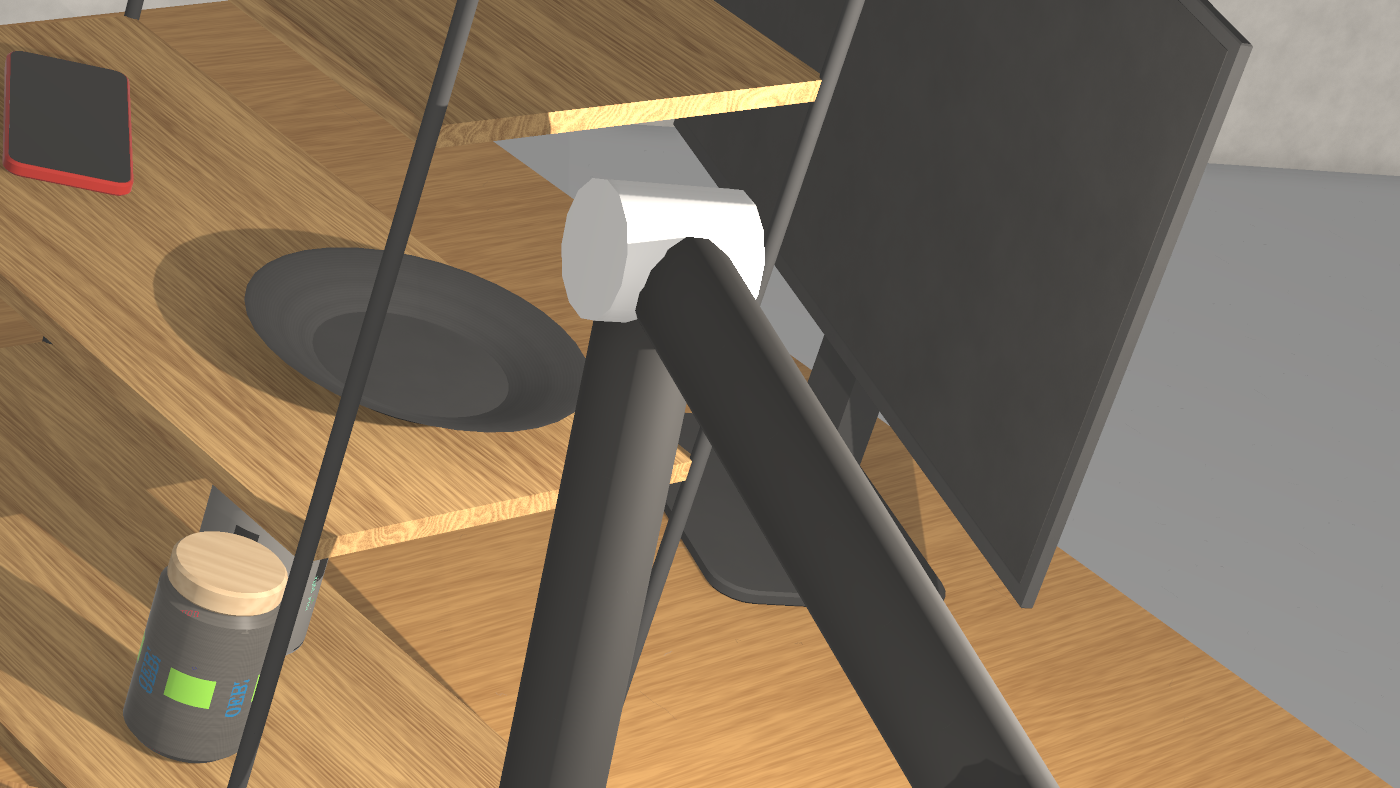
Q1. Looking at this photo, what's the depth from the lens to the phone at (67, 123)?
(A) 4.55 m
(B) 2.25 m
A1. B

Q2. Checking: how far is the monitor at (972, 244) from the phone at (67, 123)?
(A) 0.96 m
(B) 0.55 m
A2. B

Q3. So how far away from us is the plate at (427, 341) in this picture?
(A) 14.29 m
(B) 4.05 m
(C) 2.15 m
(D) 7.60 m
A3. C

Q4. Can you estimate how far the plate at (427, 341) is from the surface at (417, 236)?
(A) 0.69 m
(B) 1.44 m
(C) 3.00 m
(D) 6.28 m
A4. A

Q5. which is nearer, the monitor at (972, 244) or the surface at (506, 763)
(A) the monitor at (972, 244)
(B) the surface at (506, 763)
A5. B

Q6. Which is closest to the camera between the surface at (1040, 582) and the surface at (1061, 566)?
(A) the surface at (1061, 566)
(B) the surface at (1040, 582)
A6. B

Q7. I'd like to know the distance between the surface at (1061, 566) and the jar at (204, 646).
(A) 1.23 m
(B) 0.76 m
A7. B

